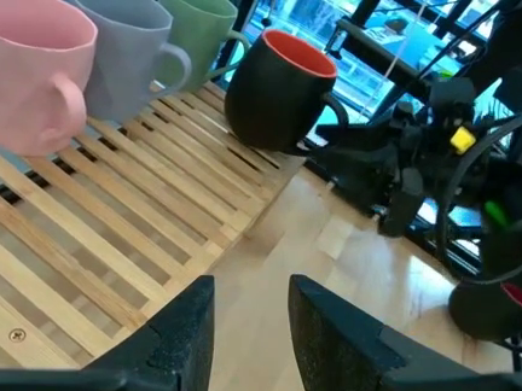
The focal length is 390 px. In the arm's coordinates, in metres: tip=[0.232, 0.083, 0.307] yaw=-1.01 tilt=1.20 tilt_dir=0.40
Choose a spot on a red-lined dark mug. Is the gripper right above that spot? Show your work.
Red-lined dark mug: pixel (278, 94)
Spot straight below the gripper: below the picture
Error right in the picture ~ 0.078 m
Error up in the picture ~ 0.297 m
Picture right, in the arm's axes = (cos(yaw), sin(yaw)) = (cos(-1.01), sin(-1.01)) = (0.532, -0.847)
Picture up, in the arm's axes = (-sin(yaw), cos(yaw)) = (0.847, 0.532)
Move = error right * picture right + error up * picture up = 0.078 * (0.532, -0.847) + 0.297 * (0.847, 0.532) = (0.293, 0.092) m
Target = tip + move = (0.232, 0.083) + (0.293, 0.092) = (0.525, 0.175) m
Distance to move = sqrt(0.293**2 + 0.092**2) = 0.307 m
Lined up (within 0.02 m)? 0.307 >= 0.02, so no
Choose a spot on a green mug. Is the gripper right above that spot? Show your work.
Green mug: pixel (203, 17)
Spot straight below the gripper: below the picture
Error right in the picture ~ -0.010 m
Error up in the picture ~ 0.371 m
Picture right, in the arm's axes = (cos(yaw), sin(yaw)) = (cos(-1.01), sin(-1.01)) = (0.532, -0.847)
Picture up, in the arm's axes = (-sin(yaw), cos(yaw)) = (0.847, 0.532)
Move = error right * picture right + error up * picture up = -0.010 * (0.532, -0.847) + 0.371 * (0.847, 0.532) = (0.309, 0.206) m
Target = tip + move = (0.232, 0.083) + (0.309, 0.206) = (0.541, 0.289) m
Distance to move = sqrt(0.309**2 + 0.206**2) = 0.371 m
Lined up (within 0.02 m)? 0.371 >= 0.02, so no
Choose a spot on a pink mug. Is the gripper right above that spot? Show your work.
Pink mug: pixel (23, 118)
Spot straight below the gripper: below the picture
Error right in the picture ~ -0.119 m
Error up in the picture ~ 0.188 m
Picture right, in the arm's axes = (cos(yaw), sin(yaw)) = (cos(-1.01), sin(-1.01)) = (0.532, -0.847)
Picture up, in the arm's axes = (-sin(yaw), cos(yaw)) = (0.847, 0.532)
Move = error right * picture right + error up * picture up = -0.119 * (0.532, -0.847) + 0.188 * (0.847, 0.532) = (0.096, 0.201) m
Target = tip + move = (0.232, 0.083) + (0.096, 0.201) = (0.328, 0.284) m
Distance to move = sqrt(0.096**2 + 0.201**2) = 0.223 m
Lined up (within 0.02 m)? 0.223 >= 0.02, so no
